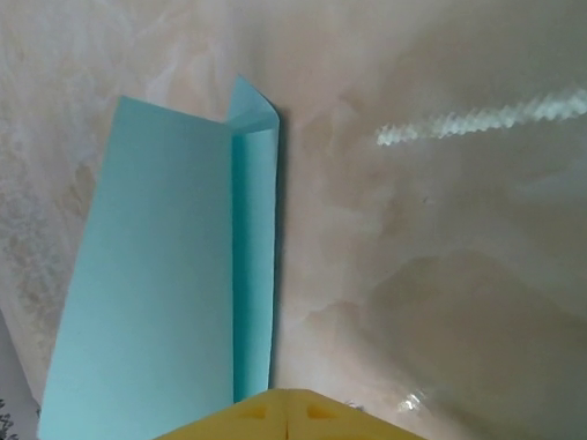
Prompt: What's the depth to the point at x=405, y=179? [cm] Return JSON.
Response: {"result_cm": 8.2}

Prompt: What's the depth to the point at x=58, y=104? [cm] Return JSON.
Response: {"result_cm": 20.2}

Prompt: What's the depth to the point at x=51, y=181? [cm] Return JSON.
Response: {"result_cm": 24.4}

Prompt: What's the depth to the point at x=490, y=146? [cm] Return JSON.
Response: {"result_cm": 6.9}

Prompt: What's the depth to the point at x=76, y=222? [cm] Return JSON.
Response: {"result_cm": 23.2}

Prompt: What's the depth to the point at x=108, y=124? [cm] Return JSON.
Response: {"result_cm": 16.9}

